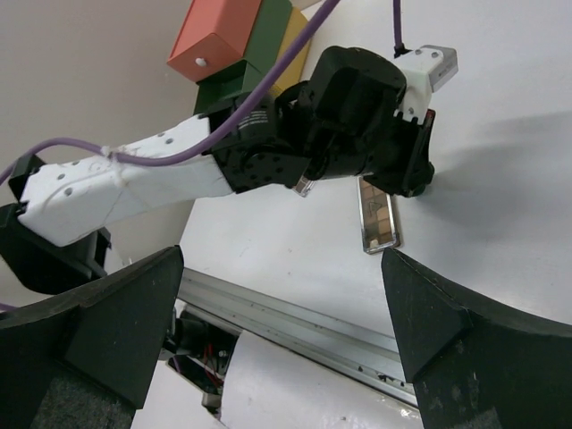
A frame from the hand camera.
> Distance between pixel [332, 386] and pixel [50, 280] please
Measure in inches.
13.8 inches
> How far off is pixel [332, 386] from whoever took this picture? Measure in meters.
0.456 meters
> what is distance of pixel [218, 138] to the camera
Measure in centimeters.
26.1 centimeters
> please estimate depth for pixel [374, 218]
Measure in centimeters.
50.7 centimeters
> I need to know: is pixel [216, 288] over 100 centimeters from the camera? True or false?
false
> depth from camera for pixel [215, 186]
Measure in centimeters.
30.9 centimeters
